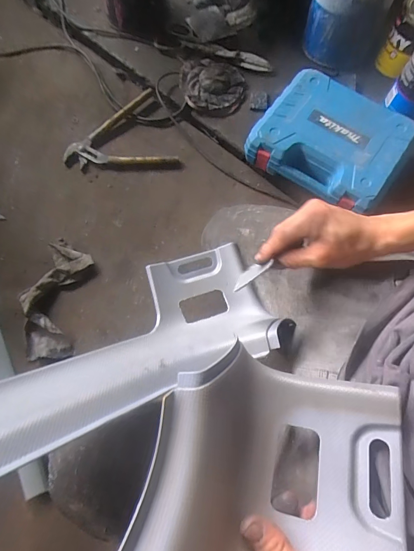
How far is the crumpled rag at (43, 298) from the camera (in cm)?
61.5
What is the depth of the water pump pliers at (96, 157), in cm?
72.5
